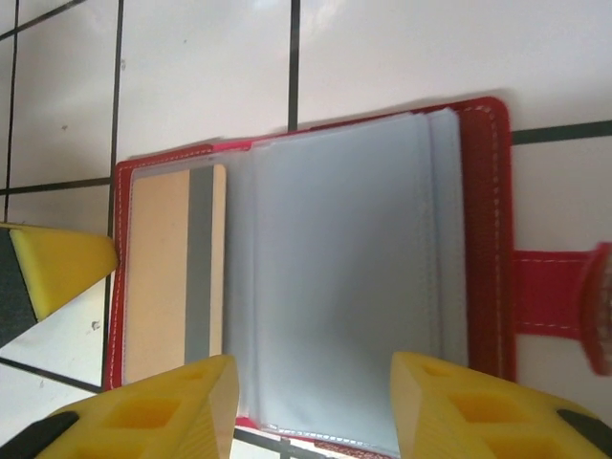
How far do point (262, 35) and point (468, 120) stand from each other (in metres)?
0.085

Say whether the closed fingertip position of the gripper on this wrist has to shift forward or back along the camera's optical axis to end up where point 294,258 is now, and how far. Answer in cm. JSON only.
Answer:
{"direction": "forward", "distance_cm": 2.9}

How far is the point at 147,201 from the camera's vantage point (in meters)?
0.156

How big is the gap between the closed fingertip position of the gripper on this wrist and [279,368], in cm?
3.3

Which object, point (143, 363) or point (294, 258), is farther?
point (143, 363)

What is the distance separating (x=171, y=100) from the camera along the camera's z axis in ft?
0.539

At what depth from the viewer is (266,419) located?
12.4cm

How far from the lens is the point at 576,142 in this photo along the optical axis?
9.5 centimetres

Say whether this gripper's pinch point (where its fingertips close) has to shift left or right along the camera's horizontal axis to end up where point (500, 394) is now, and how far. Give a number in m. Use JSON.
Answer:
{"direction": "right", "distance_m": 0.034}

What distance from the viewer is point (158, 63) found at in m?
0.170

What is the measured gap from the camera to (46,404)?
19.8 centimetres

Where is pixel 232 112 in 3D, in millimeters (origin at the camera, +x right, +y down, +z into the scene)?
(-29, -48, 148)

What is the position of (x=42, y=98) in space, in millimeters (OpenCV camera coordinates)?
(-151, -78, 214)

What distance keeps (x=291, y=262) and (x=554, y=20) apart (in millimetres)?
99

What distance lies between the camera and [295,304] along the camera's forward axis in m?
0.121

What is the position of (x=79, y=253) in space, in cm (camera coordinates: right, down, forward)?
(-9.3, 0.8, 15.4)

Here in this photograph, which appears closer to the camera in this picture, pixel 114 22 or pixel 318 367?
pixel 318 367

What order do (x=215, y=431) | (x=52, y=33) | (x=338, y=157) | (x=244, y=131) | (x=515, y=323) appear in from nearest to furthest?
(x=215, y=431) → (x=515, y=323) → (x=338, y=157) → (x=244, y=131) → (x=52, y=33)

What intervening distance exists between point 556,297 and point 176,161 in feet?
0.449

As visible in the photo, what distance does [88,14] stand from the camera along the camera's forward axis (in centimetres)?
19.7

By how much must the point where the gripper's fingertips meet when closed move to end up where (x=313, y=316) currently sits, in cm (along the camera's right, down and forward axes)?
(0.0, -0.9, 2.5)

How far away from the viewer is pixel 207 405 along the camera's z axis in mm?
70

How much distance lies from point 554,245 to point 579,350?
26mm

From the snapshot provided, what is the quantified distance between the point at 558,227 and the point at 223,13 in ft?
0.472

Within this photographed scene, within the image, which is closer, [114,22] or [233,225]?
[233,225]

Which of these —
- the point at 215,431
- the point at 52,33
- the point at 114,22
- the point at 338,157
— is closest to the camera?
the point at 215,431
